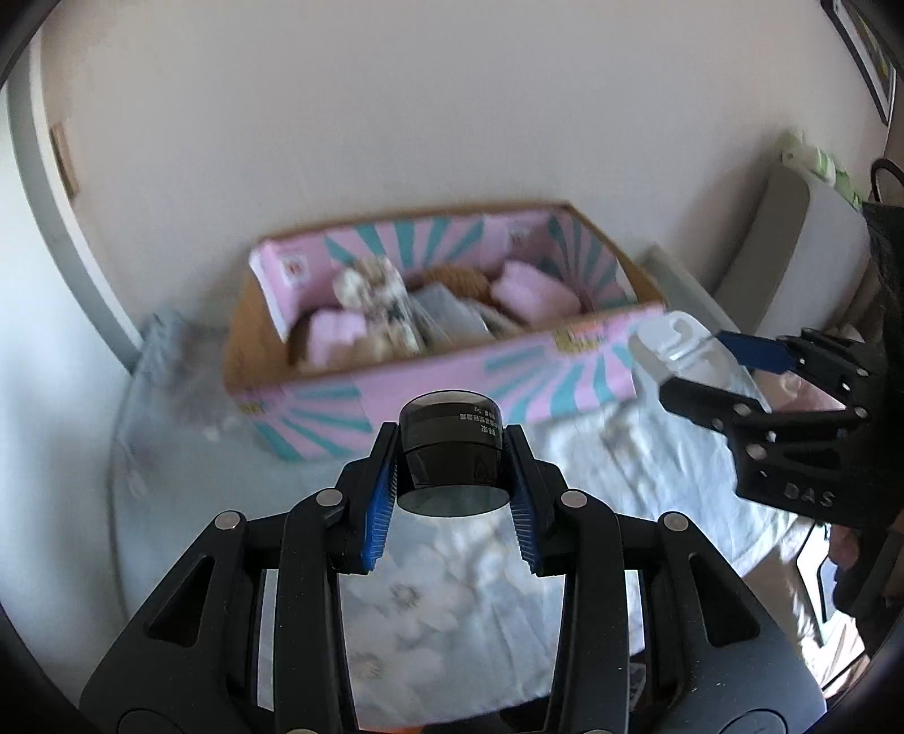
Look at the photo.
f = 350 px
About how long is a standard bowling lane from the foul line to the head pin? about 18 metres (60 feet)
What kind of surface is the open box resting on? a pale cloth with a floral pattern
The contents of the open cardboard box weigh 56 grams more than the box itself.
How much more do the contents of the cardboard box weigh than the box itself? They weigh 56 grams more than the box.
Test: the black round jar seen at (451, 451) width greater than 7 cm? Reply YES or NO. NO
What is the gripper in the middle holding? a small black round container
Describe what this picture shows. A gripper holds up a small black round container in front of an open pink and teal striped box of assorted items, with another black gripper on the right holding a whitish object.
